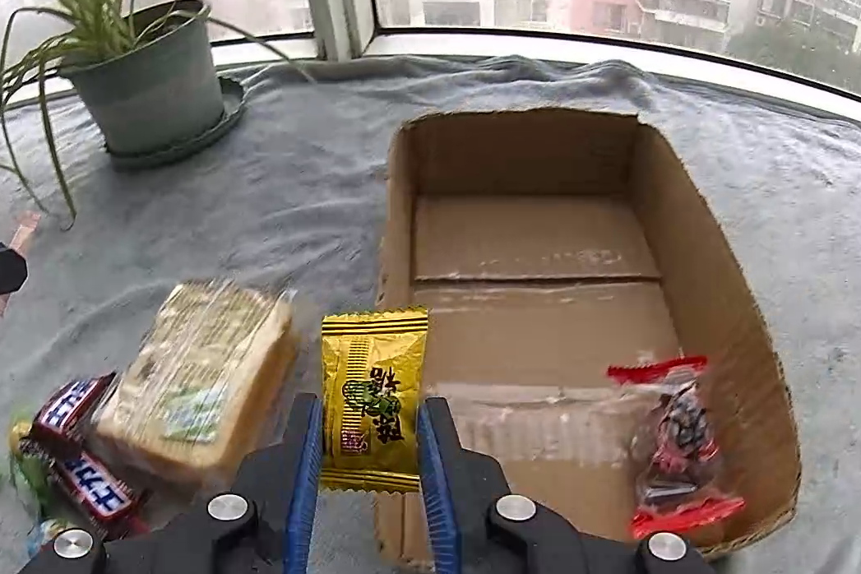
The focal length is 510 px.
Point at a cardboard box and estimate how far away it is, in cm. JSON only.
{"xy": [765, 338], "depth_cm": 17.0}
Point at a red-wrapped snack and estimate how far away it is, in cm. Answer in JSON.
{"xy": [678, 446], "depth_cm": 17.2}
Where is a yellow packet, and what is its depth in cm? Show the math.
Pixel: (374, 397)
Edges: (365, 491), (376, 310)
Apparent size = √((376 − 365)² + (491 − 310)²) = 181 px
Physical size ≈ 4.6 cm
Depth = focal length × physical size ÷ apparent size = 510 × 4.6 ÷ 181 = 13.0 cm
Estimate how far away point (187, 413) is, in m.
0.221
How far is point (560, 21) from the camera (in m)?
0.449
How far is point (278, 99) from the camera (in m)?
0.474
